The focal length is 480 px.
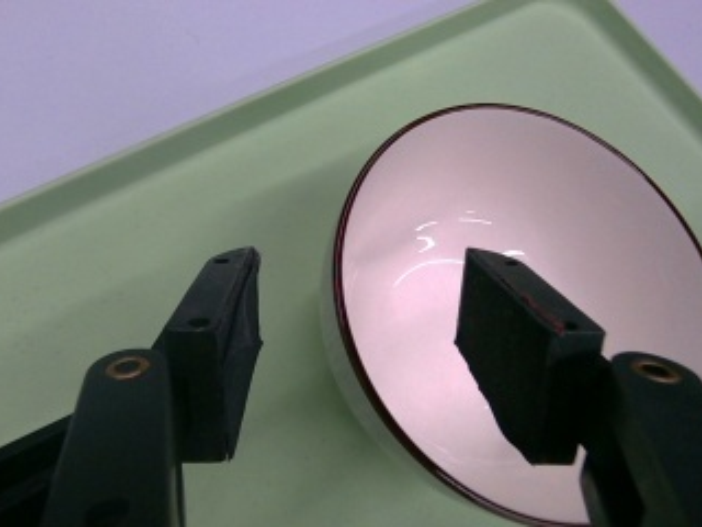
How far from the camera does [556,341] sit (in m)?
0.075

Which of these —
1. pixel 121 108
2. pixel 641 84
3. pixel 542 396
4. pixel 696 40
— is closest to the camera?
pixel 542 396

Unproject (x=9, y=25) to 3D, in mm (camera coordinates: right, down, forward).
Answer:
(-136, -95, 179)

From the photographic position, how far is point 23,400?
0.137m

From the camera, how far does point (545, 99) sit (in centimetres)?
25.2

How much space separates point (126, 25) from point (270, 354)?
0.152 m

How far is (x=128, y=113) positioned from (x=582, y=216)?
0.564 ft

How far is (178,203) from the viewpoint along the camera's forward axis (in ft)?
0.568

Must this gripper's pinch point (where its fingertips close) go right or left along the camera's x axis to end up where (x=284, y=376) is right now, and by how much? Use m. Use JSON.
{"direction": "left", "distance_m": 0.024}

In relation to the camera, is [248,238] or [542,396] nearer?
[542,396]

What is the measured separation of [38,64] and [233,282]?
0.515 feet

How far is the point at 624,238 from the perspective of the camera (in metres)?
0.160

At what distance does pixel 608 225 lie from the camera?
0.532 feet

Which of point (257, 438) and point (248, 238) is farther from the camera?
point (248, 238)

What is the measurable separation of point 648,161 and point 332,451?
22.1 centimetres

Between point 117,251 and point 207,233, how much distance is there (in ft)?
0.104

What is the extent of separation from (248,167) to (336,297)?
0.318 feet

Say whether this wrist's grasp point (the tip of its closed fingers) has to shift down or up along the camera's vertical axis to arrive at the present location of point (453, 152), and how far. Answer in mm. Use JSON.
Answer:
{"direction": "up", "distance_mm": 43}

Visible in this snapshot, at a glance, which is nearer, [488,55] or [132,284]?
[132,284]

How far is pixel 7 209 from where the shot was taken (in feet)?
0.478

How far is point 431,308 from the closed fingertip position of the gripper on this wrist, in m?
0.071

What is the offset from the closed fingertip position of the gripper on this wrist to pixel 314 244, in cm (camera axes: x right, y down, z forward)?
(-1.5, -1.5, 7.1)

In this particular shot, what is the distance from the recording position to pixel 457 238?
0.180 meters

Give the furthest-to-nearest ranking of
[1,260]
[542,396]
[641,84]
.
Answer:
[641,84] > [1,260] > [542,396]

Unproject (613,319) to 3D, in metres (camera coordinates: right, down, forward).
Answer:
(0.084, 0.018, 0.160)

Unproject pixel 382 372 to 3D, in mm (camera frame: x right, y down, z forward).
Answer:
(11, 38, 167)

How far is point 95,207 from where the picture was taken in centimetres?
16.3
